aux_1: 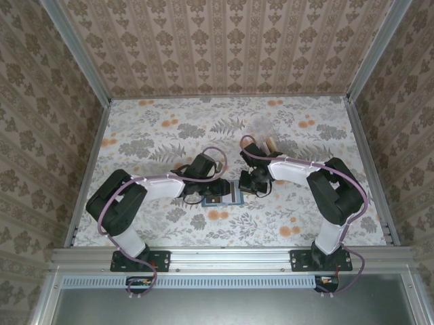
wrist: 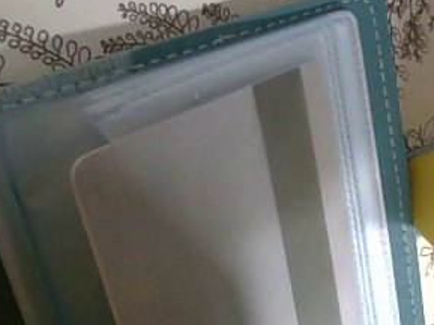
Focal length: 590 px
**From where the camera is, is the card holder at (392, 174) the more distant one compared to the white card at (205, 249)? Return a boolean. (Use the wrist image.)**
true

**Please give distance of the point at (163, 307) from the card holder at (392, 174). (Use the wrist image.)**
6.4 cm

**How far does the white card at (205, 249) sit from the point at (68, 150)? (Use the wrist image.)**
2.8 cm

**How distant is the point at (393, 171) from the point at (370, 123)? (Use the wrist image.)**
1.4 cm

